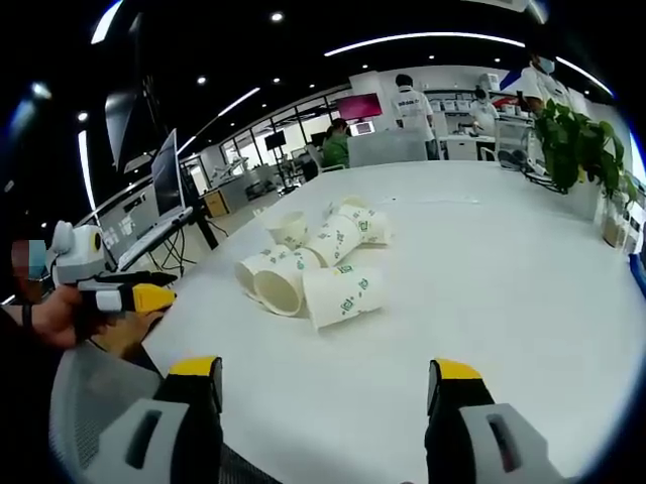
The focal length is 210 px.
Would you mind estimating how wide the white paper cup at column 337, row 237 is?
0.060 meters
